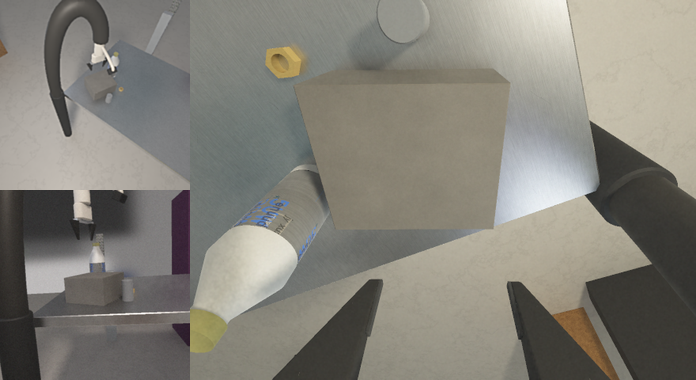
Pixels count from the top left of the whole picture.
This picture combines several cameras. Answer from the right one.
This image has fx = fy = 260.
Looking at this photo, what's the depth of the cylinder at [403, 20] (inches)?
About 7.5 in.
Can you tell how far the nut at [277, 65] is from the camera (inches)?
About 10.3 in.
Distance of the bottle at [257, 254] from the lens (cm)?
I'd say 20.9 cm.
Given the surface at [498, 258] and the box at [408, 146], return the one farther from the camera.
It would be the surface at [498, 258].
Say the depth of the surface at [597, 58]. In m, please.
Roughly 0.983 m.
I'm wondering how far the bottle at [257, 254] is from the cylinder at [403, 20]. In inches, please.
I'd say 8.3 in.
